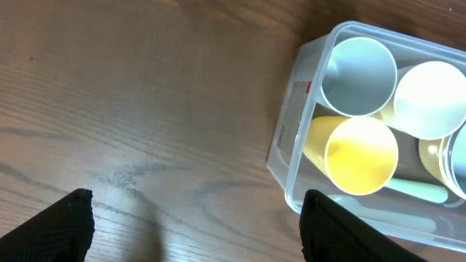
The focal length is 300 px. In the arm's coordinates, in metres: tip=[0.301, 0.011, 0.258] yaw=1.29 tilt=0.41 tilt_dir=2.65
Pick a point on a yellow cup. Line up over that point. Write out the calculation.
Yellow cup: pixel (350, 149)
Spot straight below the gripper: (171, 114)
Gap right in the image ~ 0.191 m
Gap up in the image ~ -0.030 m
Image right, in the arm's axes = (cos(yaw), sin(yaw)) = (cos(1.29), sin(1.29)) = (0.277, 0.961)
Image up, in the arm's axes = (-sin(yaw), cos(yaw)) = (-0.961, 0.277)
Move = gap right * image right + gap up * image up = 0.191 * (0.277, 0.961) + (-0.030) * (-0.961, 0.277) = (0.082, 0.175) m
Goal = tip + move = (0.301, 0.011) + (0.082, 0.175) = (0.383, 0.186) m
Distance to move = sqrt(0.082**2 + 0.175**2) = 0.193 m
Lined up already (within 0.02 m)? 0.193 >= 0.02, so no
